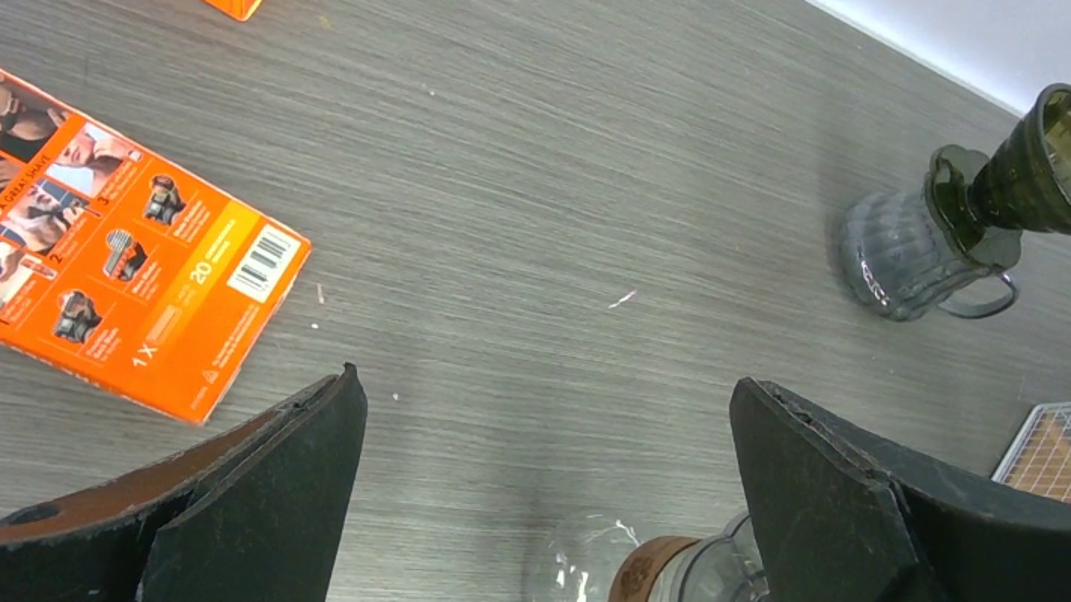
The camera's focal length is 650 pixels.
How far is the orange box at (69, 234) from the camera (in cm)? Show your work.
Actual span ≈ 10.3 cm
Edge pixels: (10, 346), (123, 135)
Apparent span = √((123 − 10)² + (346 − 135)²) = 239 px
Distance from the camera = focal length × actual span ÷ apparent span = 650 × 10.3 ÷ 239 = 28.0 cm
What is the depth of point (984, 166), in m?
0.445
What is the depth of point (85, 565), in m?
0.060
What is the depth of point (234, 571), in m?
0.088
